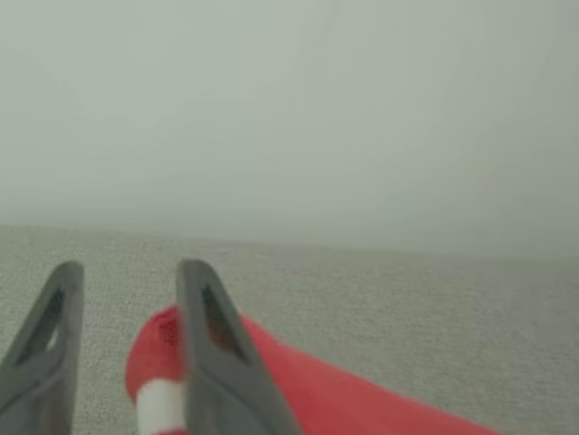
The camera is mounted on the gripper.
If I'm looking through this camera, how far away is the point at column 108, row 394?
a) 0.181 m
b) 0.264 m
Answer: b
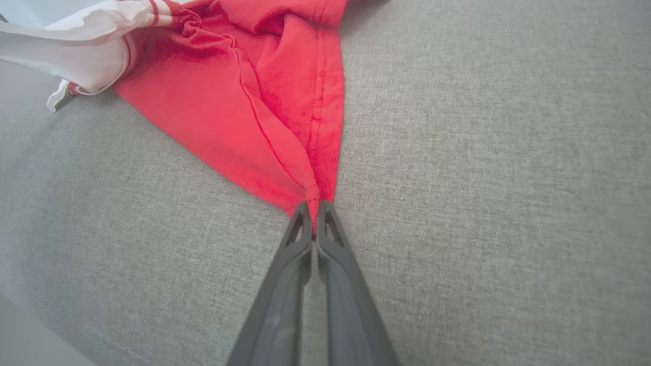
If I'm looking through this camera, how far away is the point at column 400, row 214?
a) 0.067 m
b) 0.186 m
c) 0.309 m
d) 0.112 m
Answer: d
